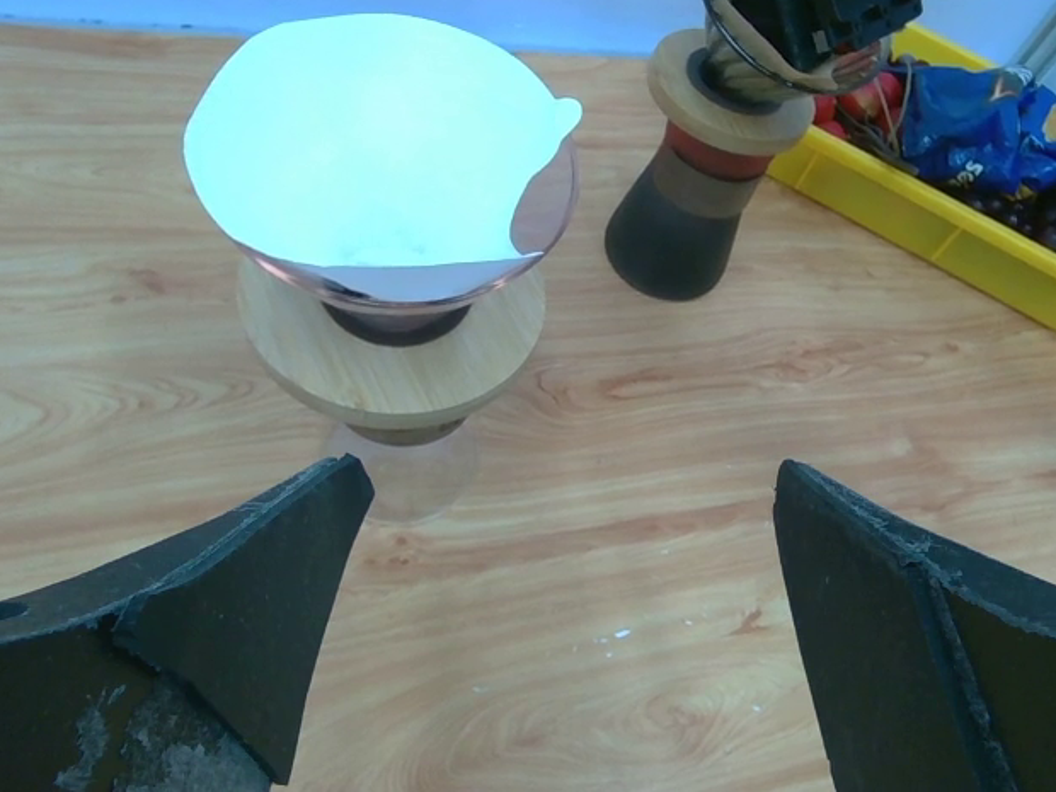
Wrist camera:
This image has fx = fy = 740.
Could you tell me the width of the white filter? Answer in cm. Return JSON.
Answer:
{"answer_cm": 9.6}
